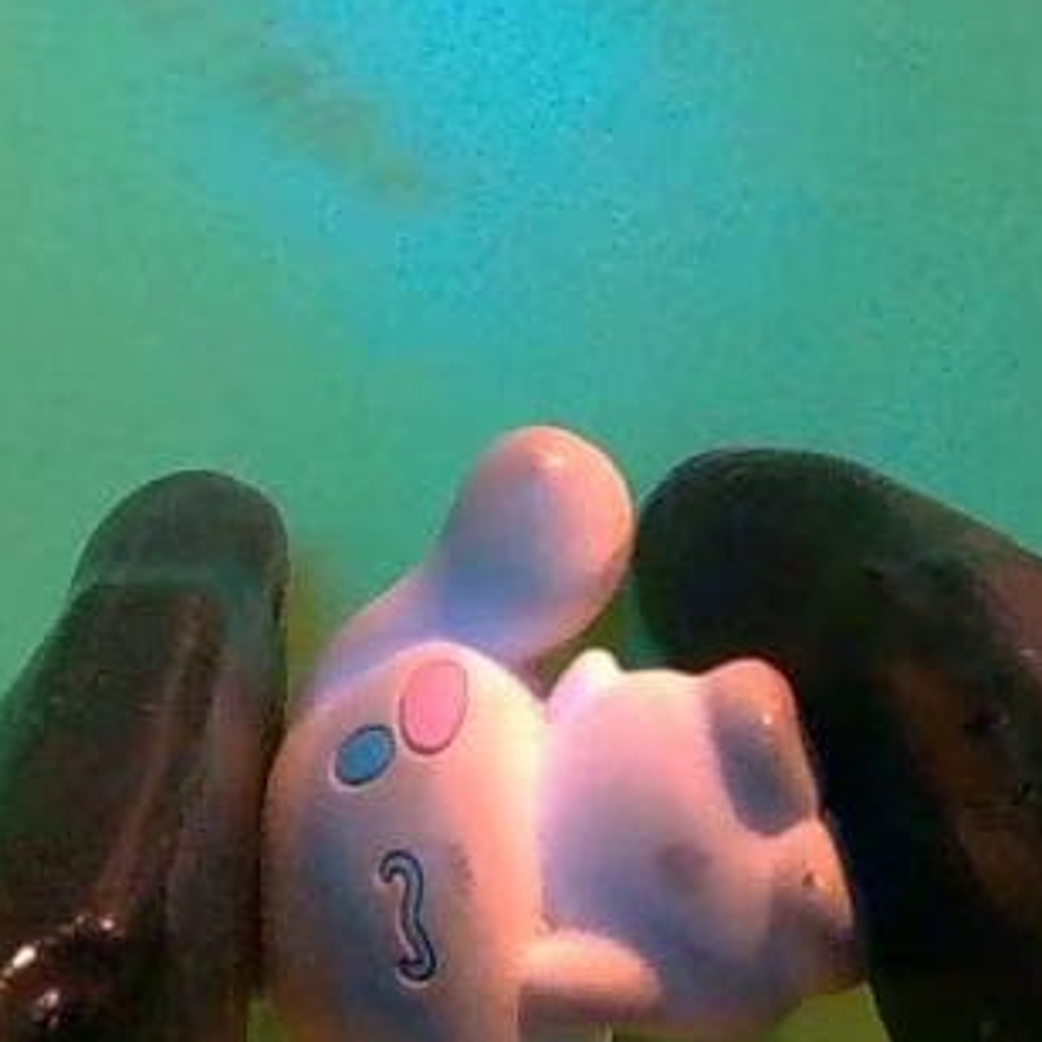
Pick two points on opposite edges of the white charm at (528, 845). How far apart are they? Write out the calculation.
Actual span ≈ 3.5 cm
Endpoints: (285, 751), (853, 971)
Span in the image = √((853 − 285)² + (971 − 751)²) = 609 px
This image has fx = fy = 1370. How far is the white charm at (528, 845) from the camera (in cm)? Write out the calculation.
Distance = focal length × actual span / span in the image = 1370 × 3.5 / 609 = 7.9 cm
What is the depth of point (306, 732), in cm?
8.5
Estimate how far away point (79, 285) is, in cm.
11.8
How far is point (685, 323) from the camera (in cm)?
11.3
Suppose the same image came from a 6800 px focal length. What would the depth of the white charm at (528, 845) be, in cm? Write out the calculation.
Distance = focal length × actual span / span in the image = 6800 × 3.5 / 609 = 39.1 cm
